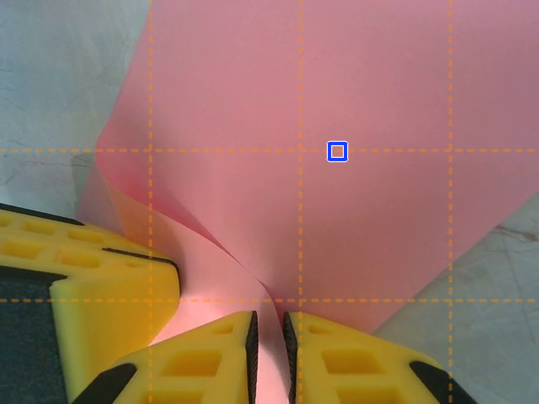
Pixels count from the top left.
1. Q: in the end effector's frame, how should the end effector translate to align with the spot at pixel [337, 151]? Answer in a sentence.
Pointing the fingers straight at the spot at pixel [337, 151] calls for a shift of 1 in to the right and 2 in up.
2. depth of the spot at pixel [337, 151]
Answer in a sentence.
The spot at pixel [337, 151] lies at roughly 3 in from the camera.
